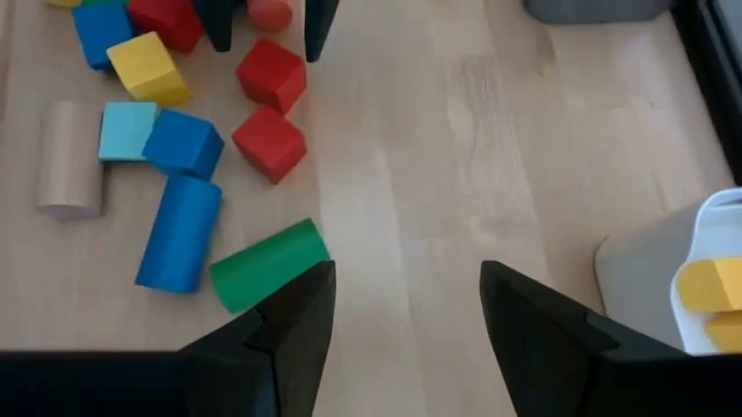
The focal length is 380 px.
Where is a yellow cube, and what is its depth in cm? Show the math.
Position in the image: (143, 63)
Opposite edges: (126, 87), (172, 60)
Apparent span = sqrt((172 - 126)**2 + (87 - 60)**2) = 53 px
Real span ~ 3.0 cm
Depth = focal length * real span / apparent span = 380 * 3.0 / 53 = 21.5 cm
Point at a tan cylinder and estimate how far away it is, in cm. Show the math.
Position in the image: (71, 167)
Opposite edges: (69, 102), (69, 218)
Apparent span = 218 - 102 = 116 px
Real span ~ 6.5 cm
Depth = focal length * real span / apparent span = 380 * 6.5 / 116 = 21.3 cm
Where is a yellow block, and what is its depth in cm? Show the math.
Position in the image: (710, 278)
Opposite edges: (709, 260), (709, 312)
Apparent span = 312 - 260 = 52 px
Real span ~ 3.2 cm
Depth = focal length * real span / apparent span = 380 * 3.2 / 52 = 23.4 cm
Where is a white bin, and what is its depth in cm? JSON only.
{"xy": [642, 258], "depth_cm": 20.0}
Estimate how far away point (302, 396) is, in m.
0.074
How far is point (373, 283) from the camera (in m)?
0.228
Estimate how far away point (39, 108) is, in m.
0.233
